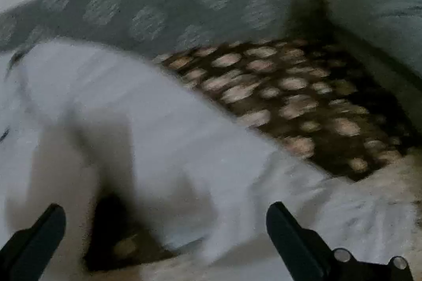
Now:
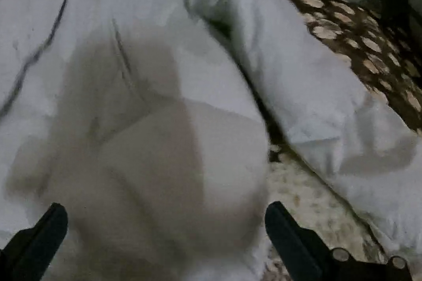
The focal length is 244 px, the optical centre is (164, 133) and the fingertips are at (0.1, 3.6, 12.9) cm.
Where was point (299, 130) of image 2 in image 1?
[179, 232]
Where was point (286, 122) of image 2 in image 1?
[161, 228]
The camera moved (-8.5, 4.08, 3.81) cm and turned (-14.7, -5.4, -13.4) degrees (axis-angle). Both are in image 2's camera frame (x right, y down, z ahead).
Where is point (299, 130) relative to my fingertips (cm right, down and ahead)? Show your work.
Match in image 1: (179, 232)
Lens distortion: too large to triangulate
Estimated depth ≈ 17.3 cm
Right of the camera ≈ 10.7 cm
Down from the camera ≈ -0.2 cm
Offset = (right, down, depth) - fingertips = (10.7, -0.2, 17.3) - (0.1, 3.6, 12.9) = (10.6, -3.8, 4.4) cm
Between the fingers? no
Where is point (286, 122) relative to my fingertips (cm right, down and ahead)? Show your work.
Match in image 1: (161, 228)
Lens distortion: too large to triangulate
Estimated depth ≈ 18.0 cm
Right of the camera ≈ 9.9 cm
Down from the camera ≈ -0.9 cm
Offset = (right, down, depth) - fingertips = (9.9, -0.9, 18.0) - (0.1, 3.6, 12.9) = (9.8, -4.5, 5.1) cm
Between the fingers? no
